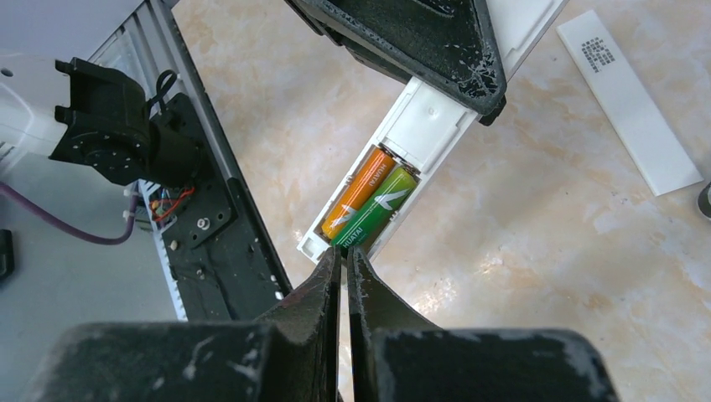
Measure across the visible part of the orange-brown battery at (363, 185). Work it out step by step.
Physical size ≈ 4.2 cm
Edge pixels: (325, 236), (387, 154)
Apparent size = √((387 - 325)² + (236 - 154)²) = 103 px
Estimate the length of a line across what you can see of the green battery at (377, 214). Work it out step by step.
Physical size ≈ 1.1 cm
Edge pixels: (365, 204), (385, 221)
Apparent size = √((385 - 365)² + (221 - 204)²) = 26 px
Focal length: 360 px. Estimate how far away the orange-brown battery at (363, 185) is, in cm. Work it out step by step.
Depth = focal length × physical size / apparent size = 360 × 4.2 / 103 = 14.7 cm
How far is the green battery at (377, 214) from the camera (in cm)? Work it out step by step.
Depth = focal length × physical size / apparent size = 360 × 1.1 / 26 = 15.2 cm
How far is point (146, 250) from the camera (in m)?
0.43
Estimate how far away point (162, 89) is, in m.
0.41
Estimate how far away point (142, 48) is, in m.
0.52
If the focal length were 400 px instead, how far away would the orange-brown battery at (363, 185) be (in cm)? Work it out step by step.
Depth = focal length × physical size / apparent size = 400 × 4.2 / 103 = 16.3 cm
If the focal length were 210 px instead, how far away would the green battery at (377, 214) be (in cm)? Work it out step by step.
Depth = focal length × physical size / apparent size = 210 × 1.1 / 26 = 8.9 cm
